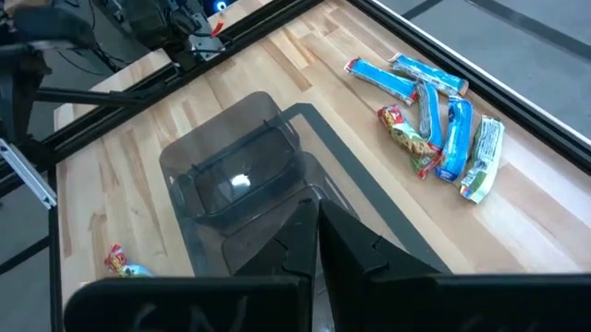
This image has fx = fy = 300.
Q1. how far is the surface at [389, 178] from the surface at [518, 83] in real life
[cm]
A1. 137.2 cm

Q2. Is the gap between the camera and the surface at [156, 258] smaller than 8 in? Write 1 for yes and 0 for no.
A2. 0

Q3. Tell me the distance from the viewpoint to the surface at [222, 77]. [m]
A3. 0.635 m

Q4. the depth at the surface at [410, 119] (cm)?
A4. 46.4 cm

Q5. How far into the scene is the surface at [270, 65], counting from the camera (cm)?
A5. 61.5 cm

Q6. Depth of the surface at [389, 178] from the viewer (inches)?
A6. 16.9 in

